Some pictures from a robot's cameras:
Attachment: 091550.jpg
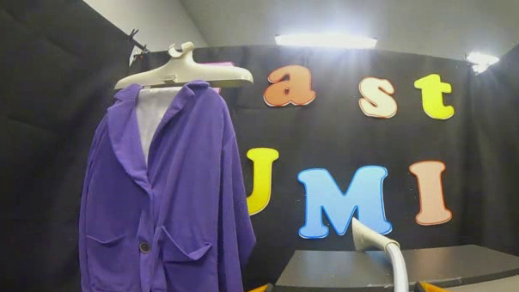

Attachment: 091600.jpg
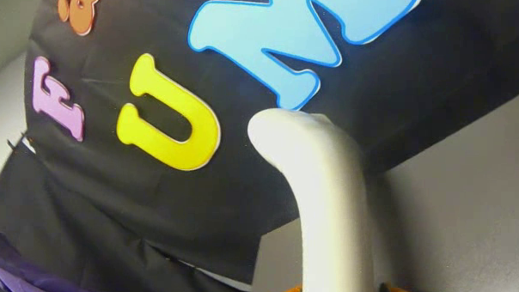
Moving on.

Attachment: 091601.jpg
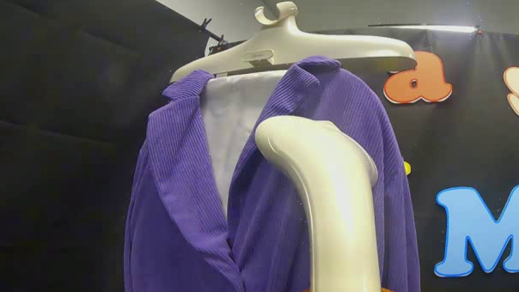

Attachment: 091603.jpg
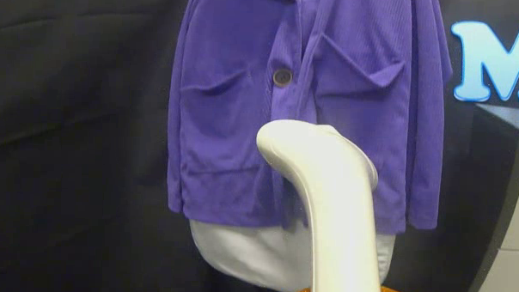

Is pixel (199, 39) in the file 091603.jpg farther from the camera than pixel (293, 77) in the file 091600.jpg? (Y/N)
N

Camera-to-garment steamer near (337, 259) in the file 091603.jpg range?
Around 10 centimetres

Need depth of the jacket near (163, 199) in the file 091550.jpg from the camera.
Around 50 centimetres

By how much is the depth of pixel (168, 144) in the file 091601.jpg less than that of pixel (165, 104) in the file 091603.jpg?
63 centimetres

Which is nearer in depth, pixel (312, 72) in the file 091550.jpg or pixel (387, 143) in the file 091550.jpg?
Pixel (387, 143) in the file 091550.jpg

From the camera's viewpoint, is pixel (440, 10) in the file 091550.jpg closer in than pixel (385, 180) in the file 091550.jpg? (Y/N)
N

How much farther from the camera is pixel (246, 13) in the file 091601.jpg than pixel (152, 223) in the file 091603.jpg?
160 centimetres

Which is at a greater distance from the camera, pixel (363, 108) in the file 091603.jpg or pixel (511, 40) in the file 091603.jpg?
Pixel (511, 40) in the file 091603.jpg

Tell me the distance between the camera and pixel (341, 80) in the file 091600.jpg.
Around 48 centimetres

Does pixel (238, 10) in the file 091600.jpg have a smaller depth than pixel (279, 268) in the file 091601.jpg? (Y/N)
N

